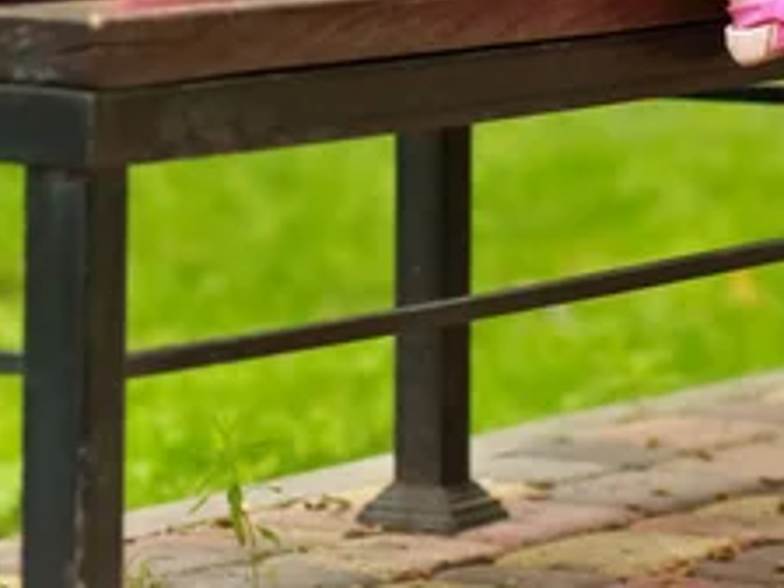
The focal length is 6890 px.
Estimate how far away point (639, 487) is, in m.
8.121
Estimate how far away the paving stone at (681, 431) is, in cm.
863.5
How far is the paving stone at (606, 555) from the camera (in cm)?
759.1
